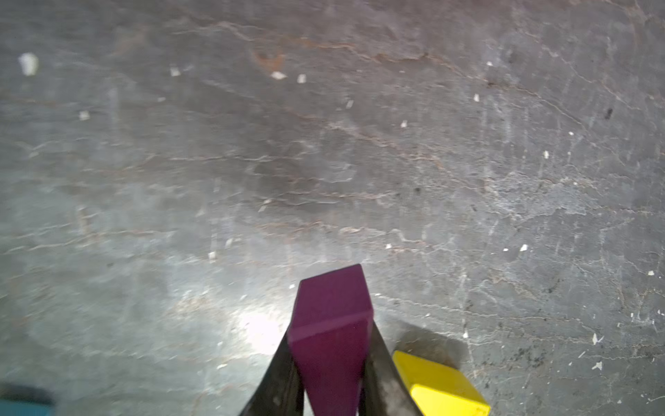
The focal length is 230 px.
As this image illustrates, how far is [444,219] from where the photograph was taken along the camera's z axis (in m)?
0.167

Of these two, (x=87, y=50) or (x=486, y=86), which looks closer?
(x=87, y=50)

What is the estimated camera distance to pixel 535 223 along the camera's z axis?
179 millimetres

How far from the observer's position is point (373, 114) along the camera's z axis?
0.503 ft

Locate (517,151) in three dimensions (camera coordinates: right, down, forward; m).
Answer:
(0.139, -0.033, 0.172)

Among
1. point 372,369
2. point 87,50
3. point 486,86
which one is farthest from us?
point 486,86

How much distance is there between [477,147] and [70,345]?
0.283 metres

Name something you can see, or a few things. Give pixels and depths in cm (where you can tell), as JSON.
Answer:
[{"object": "yellow brick", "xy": [439, 385], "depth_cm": 14.8}, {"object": "purple wedge", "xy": [331, 309]}]

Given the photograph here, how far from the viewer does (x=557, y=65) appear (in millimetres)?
173

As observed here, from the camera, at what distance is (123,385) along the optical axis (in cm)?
14.0

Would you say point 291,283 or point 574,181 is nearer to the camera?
point 291,283

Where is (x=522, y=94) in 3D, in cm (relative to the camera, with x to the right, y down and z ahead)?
(14.0, -7.2, 17.0)

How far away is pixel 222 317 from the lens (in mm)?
147

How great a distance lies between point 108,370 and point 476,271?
249mm

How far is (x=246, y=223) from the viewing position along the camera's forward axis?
14.5 centimetres

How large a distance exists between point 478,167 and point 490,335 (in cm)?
12.2

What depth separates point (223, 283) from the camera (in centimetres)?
14.6

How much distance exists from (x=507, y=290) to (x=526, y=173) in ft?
0.280
